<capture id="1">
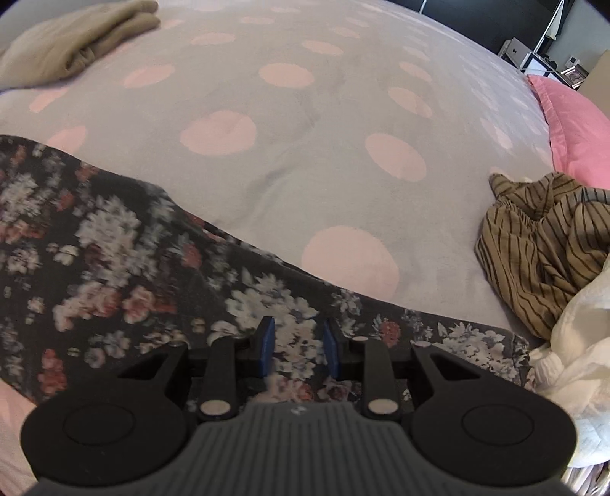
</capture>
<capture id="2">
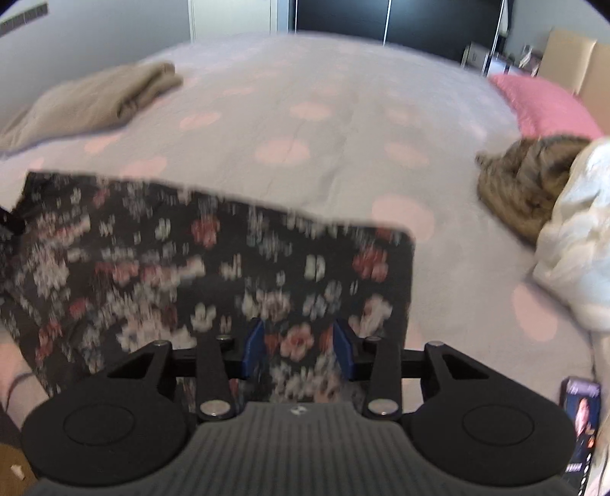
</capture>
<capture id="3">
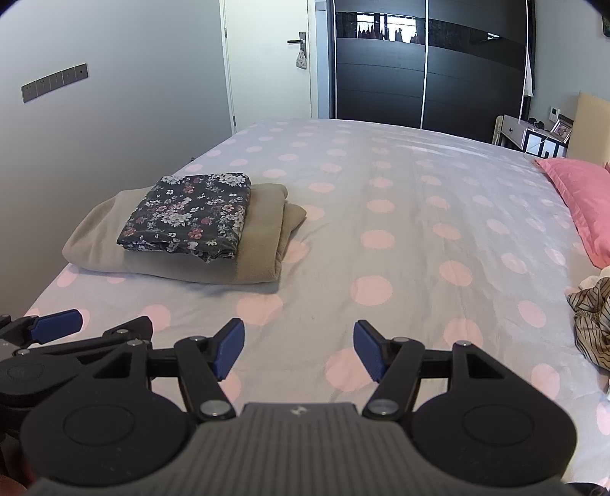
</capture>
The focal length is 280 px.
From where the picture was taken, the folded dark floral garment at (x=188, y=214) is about 51.1 centimetres away.
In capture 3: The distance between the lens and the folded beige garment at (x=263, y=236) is 50.2 centimetres.
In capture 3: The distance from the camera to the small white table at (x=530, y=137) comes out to 118.5 centimetres.
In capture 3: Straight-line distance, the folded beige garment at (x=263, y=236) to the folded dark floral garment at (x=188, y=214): 15.4 centimetres.
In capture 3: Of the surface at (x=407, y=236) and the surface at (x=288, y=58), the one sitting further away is the surface at (x=288, y=58).
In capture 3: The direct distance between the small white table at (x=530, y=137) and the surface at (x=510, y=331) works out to 155.0 centimetres.
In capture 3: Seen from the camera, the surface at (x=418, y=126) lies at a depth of 208.9 centimetres.
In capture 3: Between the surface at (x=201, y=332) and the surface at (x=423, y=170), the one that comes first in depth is the surface at (x=201, y=332).
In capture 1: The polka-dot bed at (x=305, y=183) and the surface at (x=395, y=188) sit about 8.4 centimetres from each other.
